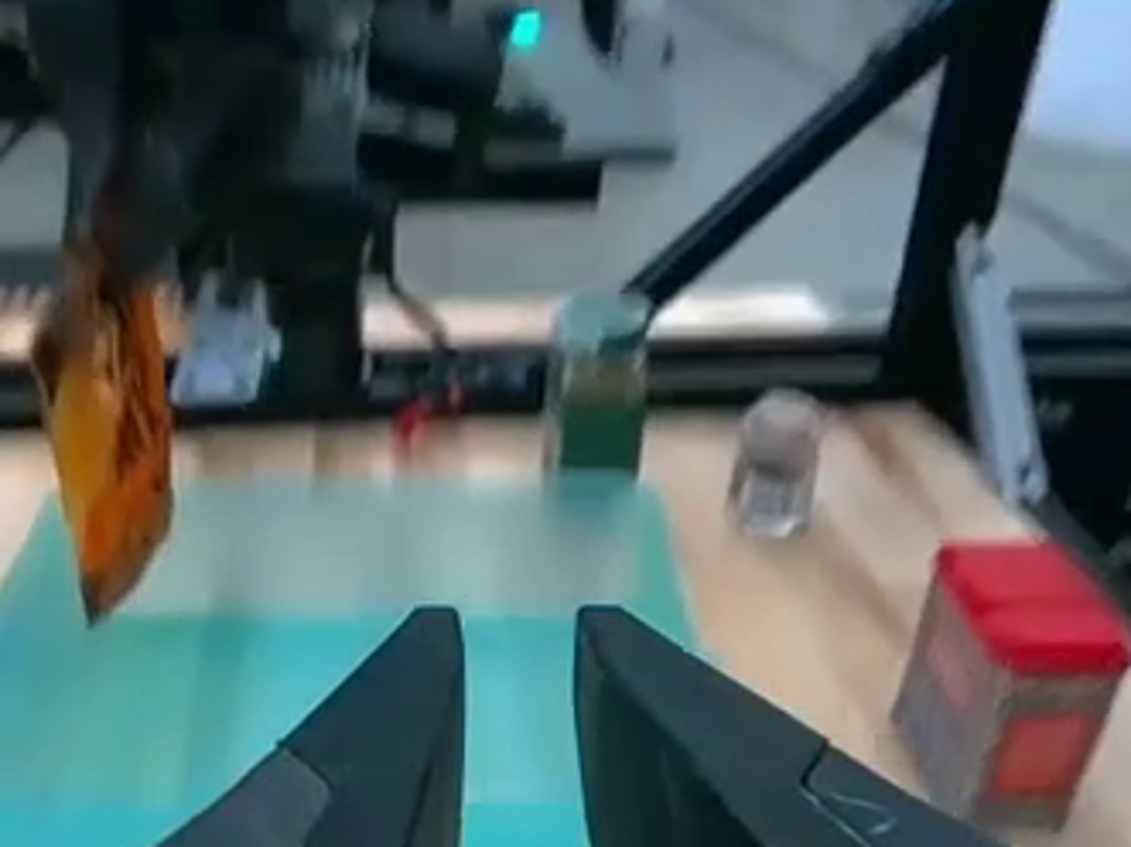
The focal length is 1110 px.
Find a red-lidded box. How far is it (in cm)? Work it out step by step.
Pixel: (1019, 654)
Edges: (913, 654), (1106, 709)
Span in the image = sqrt((1106 - 913)**2 + (709 - 654)**2) = 201 px
Actual span ~ 6.7 cm
Depth = focal length * actual span / span in the image = 1110 * 6.7 / 201 = 37.0 cm
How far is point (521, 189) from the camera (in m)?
0.953
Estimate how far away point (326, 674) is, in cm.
46.4
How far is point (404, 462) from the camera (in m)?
0.611
